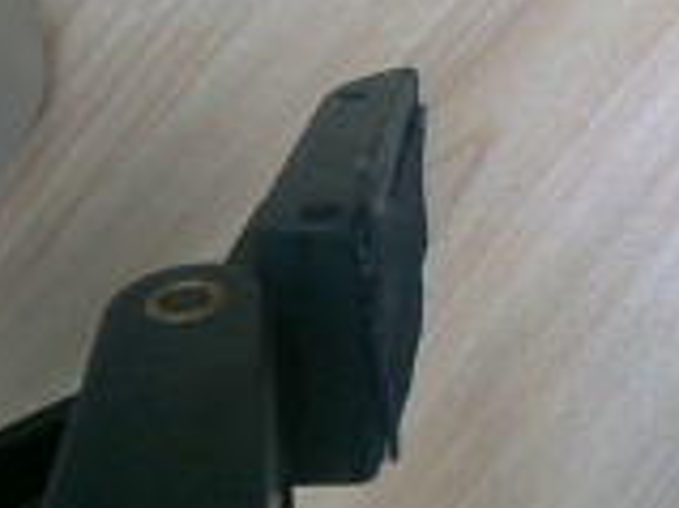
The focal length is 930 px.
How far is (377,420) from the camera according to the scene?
8.8 centimetres

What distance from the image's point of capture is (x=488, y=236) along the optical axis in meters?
0.184

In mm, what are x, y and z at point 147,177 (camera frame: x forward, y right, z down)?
(185, -35, -15)

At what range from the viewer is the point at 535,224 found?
184 millimetres

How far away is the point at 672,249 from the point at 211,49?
100 millimetres

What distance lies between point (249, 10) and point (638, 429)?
114 mm

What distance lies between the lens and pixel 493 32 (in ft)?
0.596

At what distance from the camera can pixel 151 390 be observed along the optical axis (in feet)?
0.231

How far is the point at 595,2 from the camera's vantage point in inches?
7.11

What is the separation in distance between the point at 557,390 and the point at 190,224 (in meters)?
0.079

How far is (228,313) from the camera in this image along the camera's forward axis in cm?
7.7

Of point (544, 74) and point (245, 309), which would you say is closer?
point (245, 309)

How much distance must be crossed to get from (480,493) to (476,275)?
0.043 metres

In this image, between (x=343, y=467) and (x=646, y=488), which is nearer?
(x=343, y=467)

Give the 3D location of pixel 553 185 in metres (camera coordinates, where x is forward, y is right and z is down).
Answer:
(0.183, 0.043, -0.014)

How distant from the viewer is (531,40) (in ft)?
0.595

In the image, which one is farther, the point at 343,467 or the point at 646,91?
the point at 646,91

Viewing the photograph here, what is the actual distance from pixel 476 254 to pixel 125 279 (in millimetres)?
66

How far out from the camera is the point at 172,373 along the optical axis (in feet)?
0.236

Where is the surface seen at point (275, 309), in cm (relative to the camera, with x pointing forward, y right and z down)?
(8.3, -0.5, 0.5)

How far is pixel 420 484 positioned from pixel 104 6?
0.360ft
